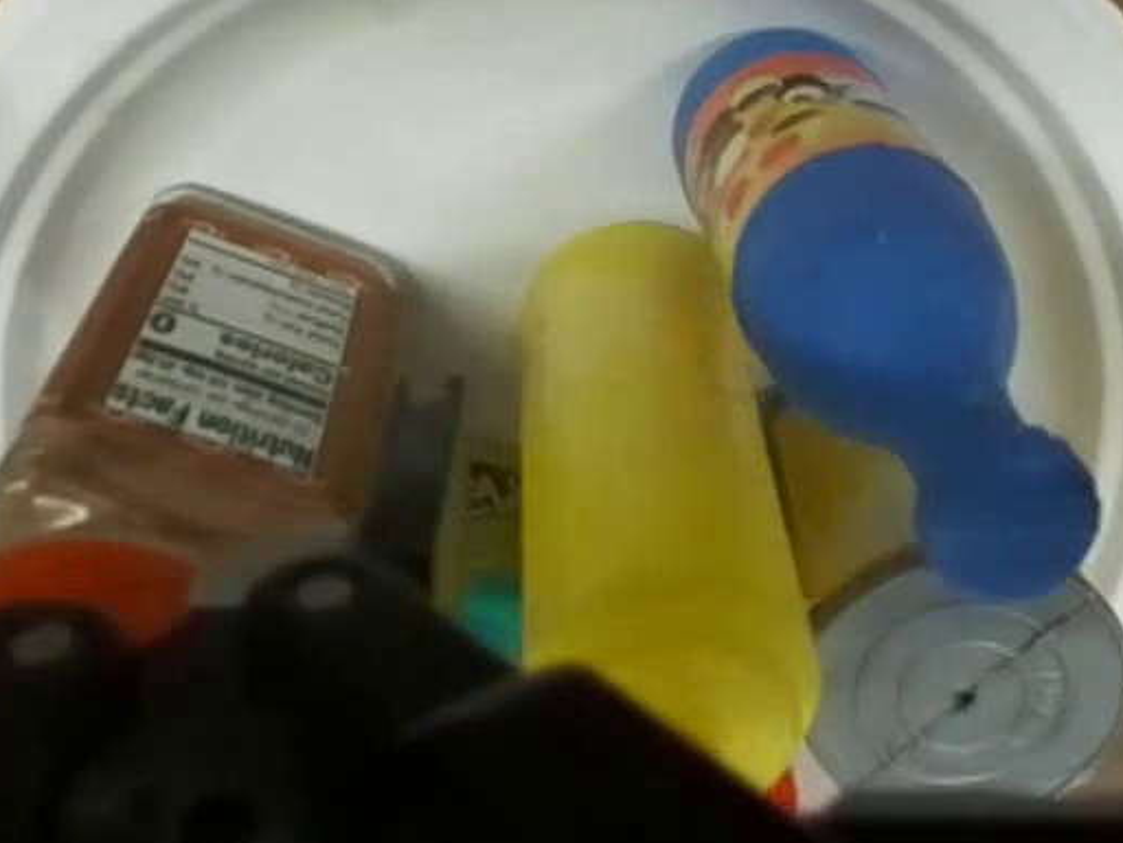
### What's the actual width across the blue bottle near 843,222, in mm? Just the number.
30

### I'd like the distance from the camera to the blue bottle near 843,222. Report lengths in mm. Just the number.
186

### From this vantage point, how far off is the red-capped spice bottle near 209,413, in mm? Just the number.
199

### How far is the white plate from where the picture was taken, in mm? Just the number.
240

